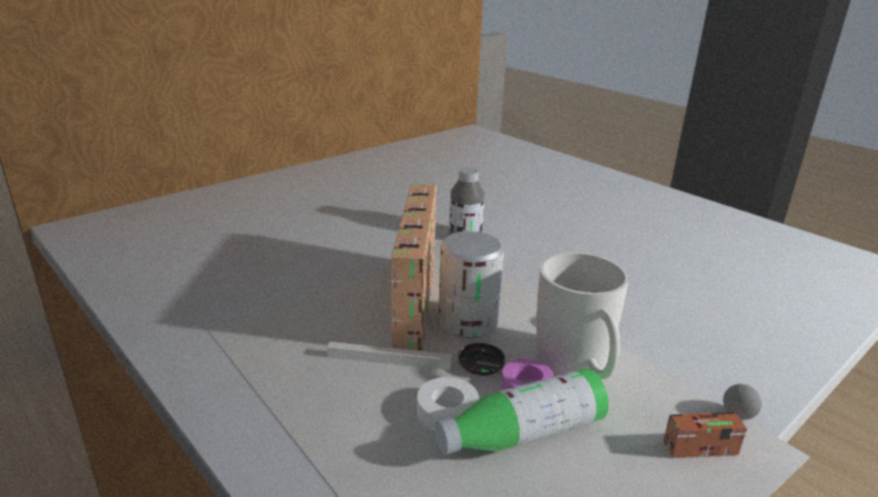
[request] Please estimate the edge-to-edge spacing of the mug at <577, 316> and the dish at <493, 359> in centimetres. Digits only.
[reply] 3.8
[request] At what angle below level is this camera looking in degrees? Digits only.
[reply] 27
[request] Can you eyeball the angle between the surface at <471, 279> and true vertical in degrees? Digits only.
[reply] 0
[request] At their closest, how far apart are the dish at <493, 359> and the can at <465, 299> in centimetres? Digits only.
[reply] 2.1
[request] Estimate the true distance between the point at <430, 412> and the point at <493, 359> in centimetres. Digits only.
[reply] 13.0
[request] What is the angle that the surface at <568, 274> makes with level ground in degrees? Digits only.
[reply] 89
